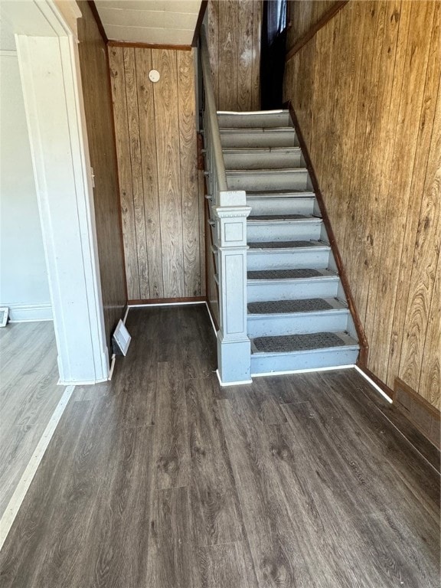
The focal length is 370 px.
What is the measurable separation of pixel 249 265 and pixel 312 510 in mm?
1873

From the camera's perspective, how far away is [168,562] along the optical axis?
1289 mm

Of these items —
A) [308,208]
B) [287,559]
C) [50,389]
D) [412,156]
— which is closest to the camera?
[287,559]

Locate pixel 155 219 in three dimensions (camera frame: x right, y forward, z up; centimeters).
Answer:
(-68, 385, 77)

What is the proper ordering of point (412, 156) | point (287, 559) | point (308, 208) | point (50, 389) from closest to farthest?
point (287, 559) < point (412, 156) < point (50, 389) < point (308, 208)

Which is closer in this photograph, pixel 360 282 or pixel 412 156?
pixel 412 156

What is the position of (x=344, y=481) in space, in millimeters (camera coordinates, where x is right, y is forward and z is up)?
(544, 1626, -823)

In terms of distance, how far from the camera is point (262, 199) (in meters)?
3.24

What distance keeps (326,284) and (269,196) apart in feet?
3.03

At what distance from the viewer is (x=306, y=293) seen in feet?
9.55

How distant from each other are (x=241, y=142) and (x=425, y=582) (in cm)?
354

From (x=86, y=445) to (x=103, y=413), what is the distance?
0.90 feet

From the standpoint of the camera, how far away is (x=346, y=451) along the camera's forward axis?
1.81 m

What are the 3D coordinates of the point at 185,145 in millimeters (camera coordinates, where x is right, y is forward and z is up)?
(-350, 3730, 1487)

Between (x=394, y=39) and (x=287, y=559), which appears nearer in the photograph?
(x=287, y=559)

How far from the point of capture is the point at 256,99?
4.48 metres

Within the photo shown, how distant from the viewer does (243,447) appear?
1854mm

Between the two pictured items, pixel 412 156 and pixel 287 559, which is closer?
pixel 287 559

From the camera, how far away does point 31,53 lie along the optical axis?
1.97m

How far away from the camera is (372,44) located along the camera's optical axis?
88.7 inches

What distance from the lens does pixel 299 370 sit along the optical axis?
257 cm

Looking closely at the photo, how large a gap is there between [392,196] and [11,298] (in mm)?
3456

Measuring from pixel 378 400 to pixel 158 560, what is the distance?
151 cm
